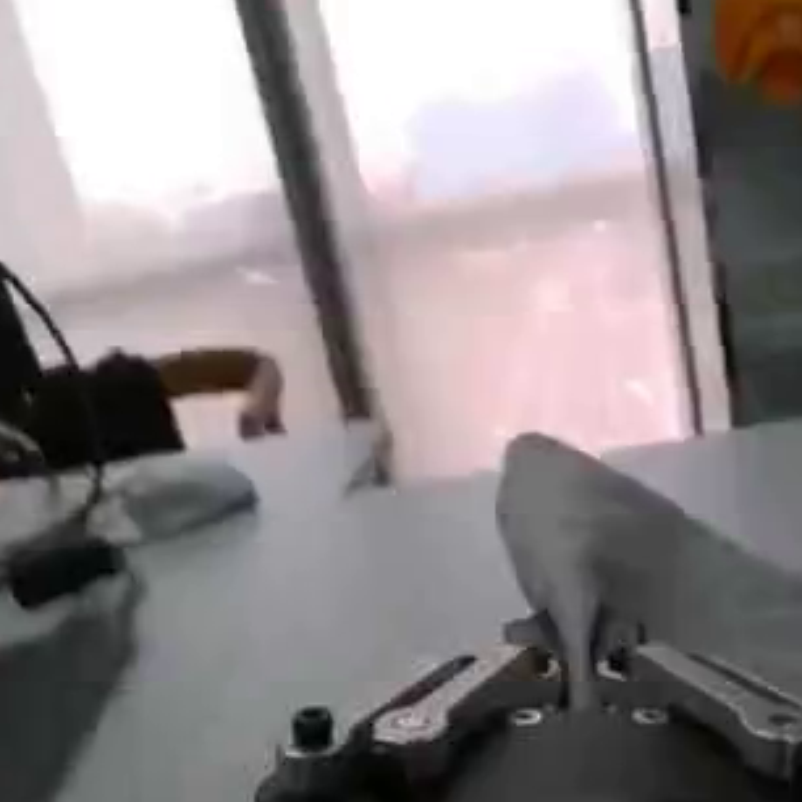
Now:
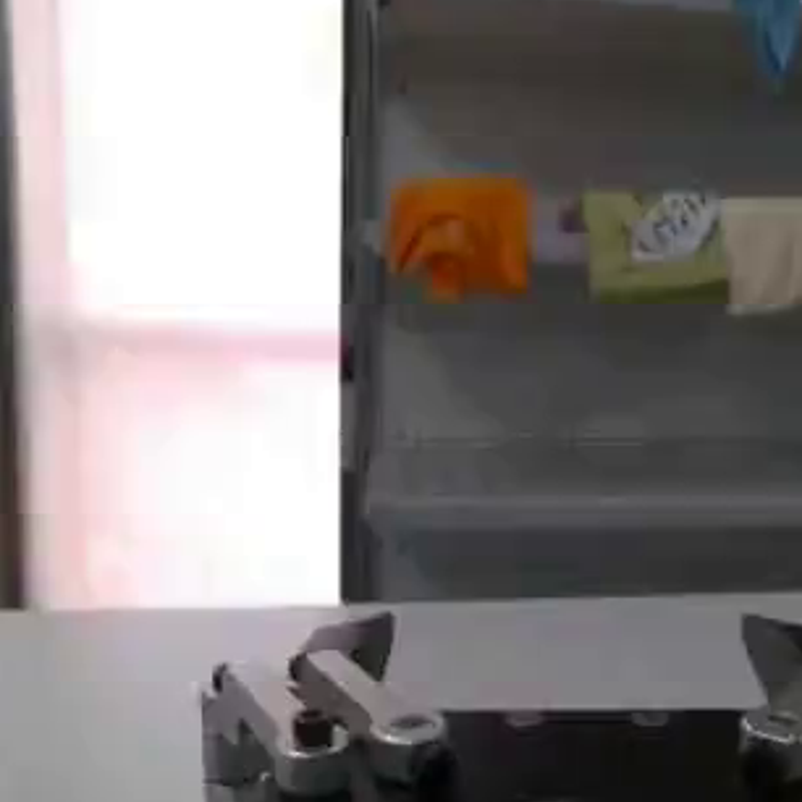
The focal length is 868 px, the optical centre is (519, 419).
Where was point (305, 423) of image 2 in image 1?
[612, 276]
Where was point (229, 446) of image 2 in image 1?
[543, 313]
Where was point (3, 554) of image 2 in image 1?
hidden
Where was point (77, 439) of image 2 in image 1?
[405, 331]
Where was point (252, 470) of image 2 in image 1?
[570, 332]
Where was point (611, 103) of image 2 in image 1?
out of view
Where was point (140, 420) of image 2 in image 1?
[457, 303]
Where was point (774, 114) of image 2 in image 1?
out of view
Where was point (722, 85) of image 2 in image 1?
out of view
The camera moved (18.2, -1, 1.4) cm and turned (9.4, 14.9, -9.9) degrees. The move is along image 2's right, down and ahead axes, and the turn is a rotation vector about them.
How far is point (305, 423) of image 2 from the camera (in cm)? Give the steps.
Match in image 1: (612, 276)
Lens distortion: small
Corrected for the turn = (612, 276) rotated by (-9.4, -14.9, 9.9) degrees = (397, 418)
Parallax in x = 397 - 305 = 92 px
Pixels from centre = 397 - 519 = -122 px
Depth = (focal length × move right - pixels from centre × move ahead) / parallax = (868 × 18.2 - (-122) × 1.4) / 92 = (15797.6 - (-170.8)) / 92 = 15968.4 / 92 = 173.6 cm
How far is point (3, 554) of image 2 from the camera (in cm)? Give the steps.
Match in image 1: hidden, so can't triangulate
Depth ≈ 168.3 cm
